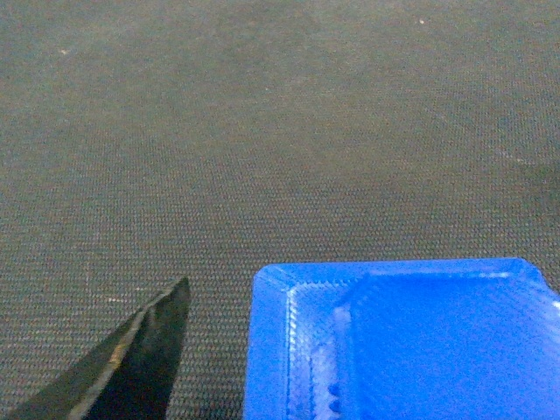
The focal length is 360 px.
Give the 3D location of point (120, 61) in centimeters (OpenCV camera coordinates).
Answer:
(-11.8, -11.1, 24.9)

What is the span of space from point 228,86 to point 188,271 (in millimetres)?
131

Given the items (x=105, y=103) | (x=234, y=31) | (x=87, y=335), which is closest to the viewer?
(x=87, y=335)

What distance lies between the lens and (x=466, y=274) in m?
0.063

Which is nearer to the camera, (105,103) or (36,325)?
(36,325)

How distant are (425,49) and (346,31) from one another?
5.8 centimetres

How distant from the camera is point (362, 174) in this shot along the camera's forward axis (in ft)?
0.542

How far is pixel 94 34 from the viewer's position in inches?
10.99

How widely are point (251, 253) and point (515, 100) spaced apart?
0.167m

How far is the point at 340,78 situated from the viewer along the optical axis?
21.7cm

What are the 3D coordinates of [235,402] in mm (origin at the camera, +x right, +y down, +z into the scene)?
(-16, 57, 109)

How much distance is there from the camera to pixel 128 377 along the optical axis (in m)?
0.070

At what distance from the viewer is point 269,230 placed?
0.150 metres

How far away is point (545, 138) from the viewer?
0.567ft

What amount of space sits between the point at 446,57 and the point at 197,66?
0.163 meters

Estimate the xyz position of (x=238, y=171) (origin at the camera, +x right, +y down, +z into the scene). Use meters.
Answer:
(-0.024, -0.023, 0.173)

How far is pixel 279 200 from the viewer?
0.159 m

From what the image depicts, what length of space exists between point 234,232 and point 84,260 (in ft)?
0.209

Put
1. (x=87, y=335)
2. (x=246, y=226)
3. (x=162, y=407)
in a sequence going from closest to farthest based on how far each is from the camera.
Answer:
(x=162, y=407)
(x=87, y=335)
(x=246, y=226)

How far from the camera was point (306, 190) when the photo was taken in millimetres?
162

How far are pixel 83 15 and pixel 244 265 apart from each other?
29.6cm

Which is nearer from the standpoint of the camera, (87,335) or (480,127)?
(87,335)

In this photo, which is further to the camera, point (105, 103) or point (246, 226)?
point (105, 103)
